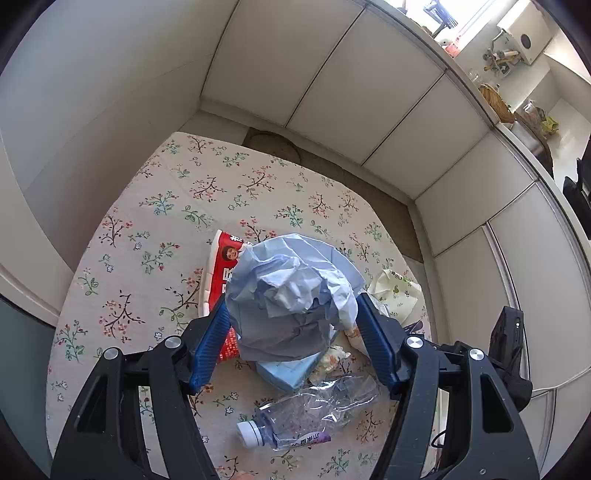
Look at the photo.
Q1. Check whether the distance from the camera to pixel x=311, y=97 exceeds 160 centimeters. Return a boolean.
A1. False

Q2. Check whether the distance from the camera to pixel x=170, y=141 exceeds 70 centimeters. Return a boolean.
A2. False

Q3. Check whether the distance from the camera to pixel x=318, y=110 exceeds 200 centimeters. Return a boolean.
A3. False

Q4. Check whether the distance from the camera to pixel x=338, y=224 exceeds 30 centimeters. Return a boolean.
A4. True

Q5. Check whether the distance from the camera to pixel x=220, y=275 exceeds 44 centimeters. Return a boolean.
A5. False

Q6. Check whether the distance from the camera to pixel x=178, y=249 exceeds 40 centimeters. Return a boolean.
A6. False

